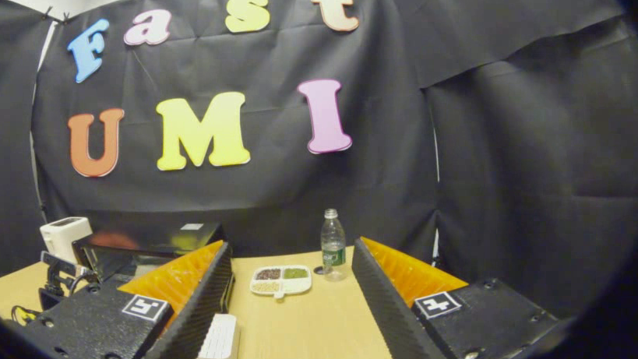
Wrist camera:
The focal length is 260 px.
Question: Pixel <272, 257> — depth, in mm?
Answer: 815 mm

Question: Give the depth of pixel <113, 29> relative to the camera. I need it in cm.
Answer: 63.3 cm

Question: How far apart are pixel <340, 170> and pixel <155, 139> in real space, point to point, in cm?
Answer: 70.7 cm

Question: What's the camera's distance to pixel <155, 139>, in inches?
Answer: 30.3 in

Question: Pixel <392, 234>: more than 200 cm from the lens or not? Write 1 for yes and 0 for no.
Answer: 0

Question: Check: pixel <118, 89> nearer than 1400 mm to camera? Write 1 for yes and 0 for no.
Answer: 1

